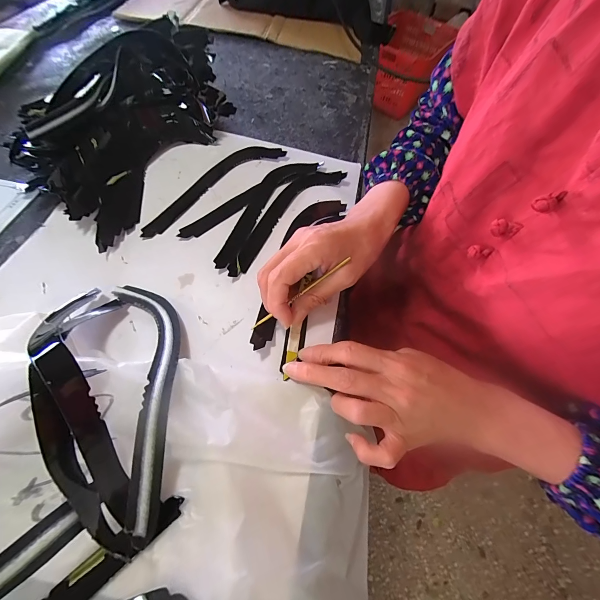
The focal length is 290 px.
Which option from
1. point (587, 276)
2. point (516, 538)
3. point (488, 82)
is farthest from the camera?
point (516, 538)

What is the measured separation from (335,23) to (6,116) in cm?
60.3

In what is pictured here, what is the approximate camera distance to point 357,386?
21.5cm

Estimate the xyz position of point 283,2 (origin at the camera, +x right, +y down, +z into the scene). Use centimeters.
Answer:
(-3.3, -58.1, 56.9)

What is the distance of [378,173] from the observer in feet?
1.035

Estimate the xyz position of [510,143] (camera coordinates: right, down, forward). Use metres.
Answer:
(0.145, -0.108, 0.201)

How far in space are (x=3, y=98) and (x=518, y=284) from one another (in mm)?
682

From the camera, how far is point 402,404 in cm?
21.0

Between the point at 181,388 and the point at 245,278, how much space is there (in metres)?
0.122

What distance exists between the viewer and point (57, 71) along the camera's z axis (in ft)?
1.553

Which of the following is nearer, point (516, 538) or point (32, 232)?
point (32, 232)

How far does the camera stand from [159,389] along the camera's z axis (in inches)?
7.94

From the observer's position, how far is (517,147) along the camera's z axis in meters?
0.200

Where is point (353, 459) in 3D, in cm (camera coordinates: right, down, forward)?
(4.1, 12.4, 22.6)

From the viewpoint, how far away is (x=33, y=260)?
282 millimetres

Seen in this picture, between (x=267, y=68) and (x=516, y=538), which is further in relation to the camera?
(x=516, y=538)

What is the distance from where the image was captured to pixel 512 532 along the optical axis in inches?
33.79

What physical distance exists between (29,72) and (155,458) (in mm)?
649

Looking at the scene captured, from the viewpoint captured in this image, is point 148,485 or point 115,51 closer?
point 148,485

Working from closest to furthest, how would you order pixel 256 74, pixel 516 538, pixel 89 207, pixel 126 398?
pixel 126 398 < pixel 89 207 < pixel 256 74 < pixel 516 538

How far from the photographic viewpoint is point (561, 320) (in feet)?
0.612

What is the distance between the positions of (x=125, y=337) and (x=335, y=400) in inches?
7.15

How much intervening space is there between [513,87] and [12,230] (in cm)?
45.5
